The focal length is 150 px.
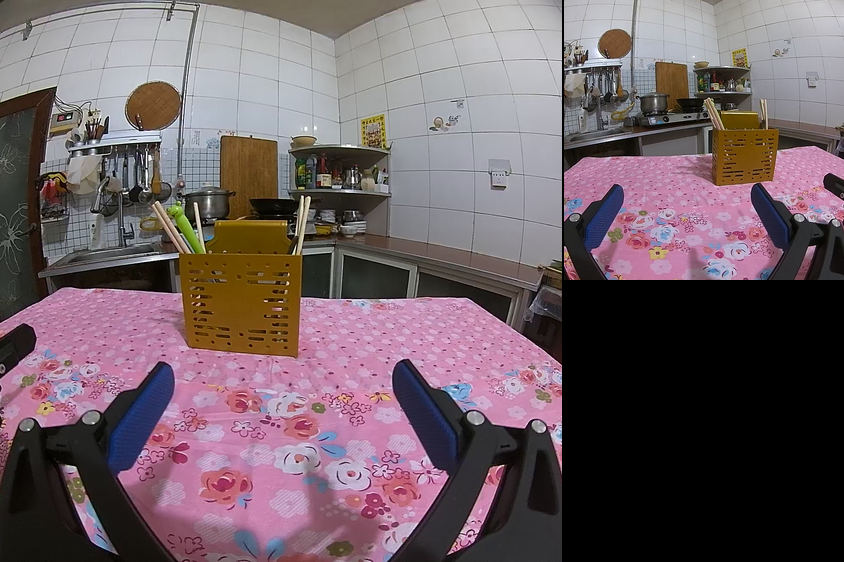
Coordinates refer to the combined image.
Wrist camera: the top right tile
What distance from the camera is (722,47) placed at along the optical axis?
208.9cm

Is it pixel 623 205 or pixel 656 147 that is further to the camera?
pixel 656 147

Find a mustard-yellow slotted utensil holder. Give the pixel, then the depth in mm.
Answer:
(744, 155), 343 mm

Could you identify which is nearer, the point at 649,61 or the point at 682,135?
the point at 682,135

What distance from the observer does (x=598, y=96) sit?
1.090 metres

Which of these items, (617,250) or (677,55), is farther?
(677,55)

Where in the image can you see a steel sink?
(599, 135)

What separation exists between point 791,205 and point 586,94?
53.43 inches

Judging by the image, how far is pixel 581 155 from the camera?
0.800 meters

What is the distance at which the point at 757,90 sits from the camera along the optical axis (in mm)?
1850

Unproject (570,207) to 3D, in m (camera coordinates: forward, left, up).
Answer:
(0.201, 0.261, -0.137)

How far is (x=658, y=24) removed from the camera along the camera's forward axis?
145.6cm

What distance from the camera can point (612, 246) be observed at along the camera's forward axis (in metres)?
0.152

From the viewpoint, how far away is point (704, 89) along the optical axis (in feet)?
6.330

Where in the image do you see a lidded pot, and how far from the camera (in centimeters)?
[654,100], 122.8 centimeters

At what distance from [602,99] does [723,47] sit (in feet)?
6.085

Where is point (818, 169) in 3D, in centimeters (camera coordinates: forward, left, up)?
(40.3, -38.1, -9.2)

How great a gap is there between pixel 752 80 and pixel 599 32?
1915mm

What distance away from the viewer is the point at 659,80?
159.6 cm

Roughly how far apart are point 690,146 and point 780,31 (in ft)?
5.689

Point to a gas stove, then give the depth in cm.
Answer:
(671,117), 123.0 cm
